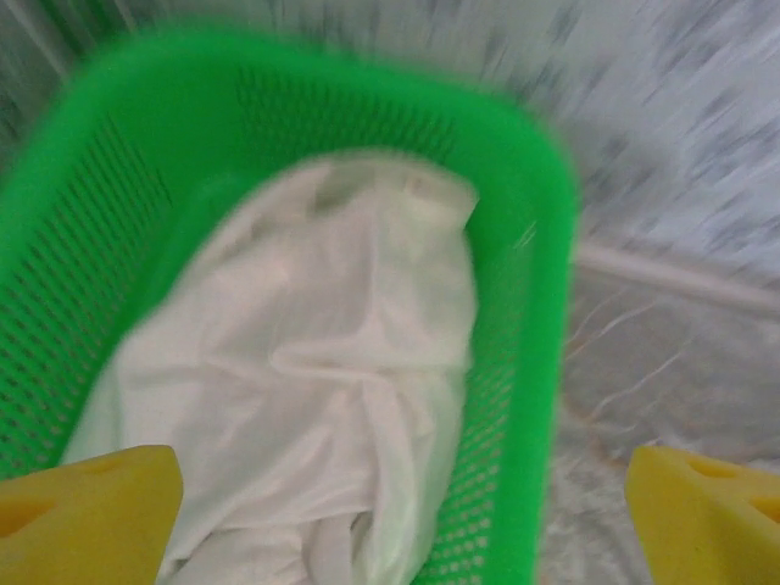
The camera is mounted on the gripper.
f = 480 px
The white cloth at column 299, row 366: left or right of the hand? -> Should be left.
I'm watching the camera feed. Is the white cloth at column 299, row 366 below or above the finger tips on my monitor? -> The white cloth at column 299, row 366 appears above the finger tips in the image.
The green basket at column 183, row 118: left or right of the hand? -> Should be left.
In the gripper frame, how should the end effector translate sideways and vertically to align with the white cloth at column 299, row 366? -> It's 0.047 m to the left and 0.052 m down.
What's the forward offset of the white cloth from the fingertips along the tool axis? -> Roughly 0.112 m.
